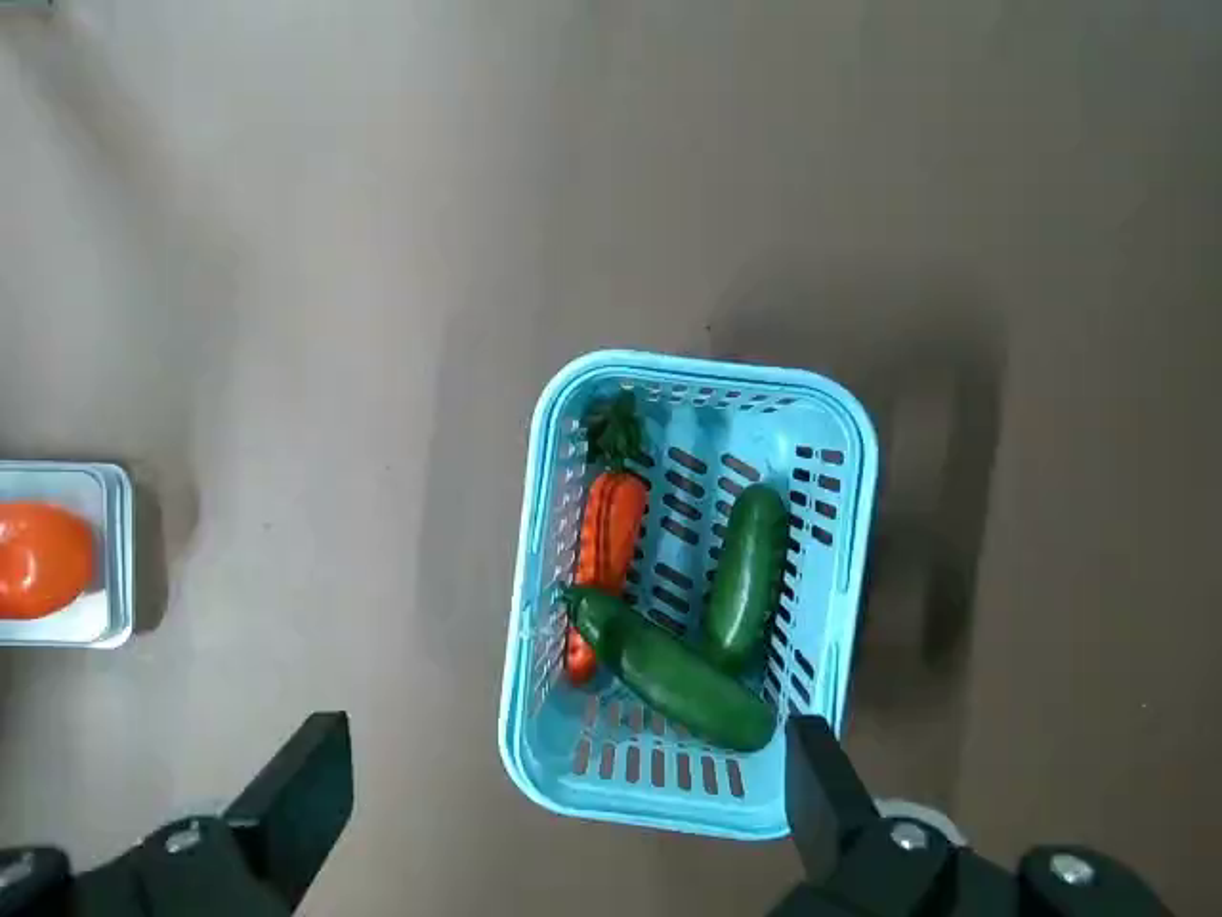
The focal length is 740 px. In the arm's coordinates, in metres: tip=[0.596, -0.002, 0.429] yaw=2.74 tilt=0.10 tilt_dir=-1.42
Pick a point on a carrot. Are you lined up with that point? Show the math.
Carrot: pixel (608, 533)
Going straight down, the gripper lands at: (632, 520)
Error right in the picture ≈ -0.018 m
Error up in the picture ≈ -0.009 m
Picture right, in the arm's axes = (cos(yaw), sin(yaw)) = (cos(2.74), sin(2.74)) = (-0.920, 0.391)
Picture up, in the arm's axes = (-sin(yaw), cos(yaw)) = (-0.391, -0.920)
Move = error right × picture right + error up × picture up = -0.018 × (-0.920, 0.391) + (-0.009) × (-0.391, -0.920) = (0.020, 0.001) m
Goal = tip + move = (0.596, -0.002) + (0.020, 0.001) = (0.616, -0.001) m
Distance to move = √(0.020² + 0.001²) = 0.02002 m
Lined up (within 0.02 m)? 0.02002 ≥ 0.02, so no
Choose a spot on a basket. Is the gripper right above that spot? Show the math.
Basket: pixel (697, 373)
Going straight down, the gripper lands at: (632, 520)
Error right in the picture ≈ 0.041 m
Error up in the picture ≈ 0.097 m
Picture right, in the arm's axes = (cos(yaw), sin(yaw)) = (cos(2.74), sin(2.74)) = (-0.920, 0.391)
Picture up, in the arm's axes = (-sin(yaw), cos(yaw)) = (-0.391, -0.920)
Move = error right × picture right + error up × picture up = 0.041 × (-0.920, 0.391) + 0.097 × (-0.391, -0.920) = (-0.076, -0.073) m
Goal = tip + move = (0.596, -0.002) + (-0.076, -0.073) = (0.520, -0.075) m
Distance to move = √((-0.076)² + (-0.073)²) = 0.105 m
Lined up (within 0.02 m)? 0.105 ≥ 0.02, so no
